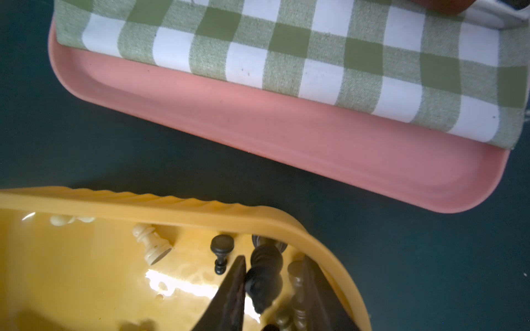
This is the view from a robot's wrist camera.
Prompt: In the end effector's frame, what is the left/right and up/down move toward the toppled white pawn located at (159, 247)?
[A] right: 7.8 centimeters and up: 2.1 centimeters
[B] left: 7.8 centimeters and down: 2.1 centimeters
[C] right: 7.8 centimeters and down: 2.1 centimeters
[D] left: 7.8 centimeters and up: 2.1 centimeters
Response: B

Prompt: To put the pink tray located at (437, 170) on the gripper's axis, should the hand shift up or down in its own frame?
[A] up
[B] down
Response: A

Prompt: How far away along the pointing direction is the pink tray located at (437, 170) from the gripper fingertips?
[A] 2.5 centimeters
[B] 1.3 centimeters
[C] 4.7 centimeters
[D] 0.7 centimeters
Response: C

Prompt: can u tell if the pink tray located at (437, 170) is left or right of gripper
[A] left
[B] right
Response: B

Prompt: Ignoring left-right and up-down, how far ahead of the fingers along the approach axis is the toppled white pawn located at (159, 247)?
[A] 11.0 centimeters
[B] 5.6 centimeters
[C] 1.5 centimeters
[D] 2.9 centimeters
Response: D

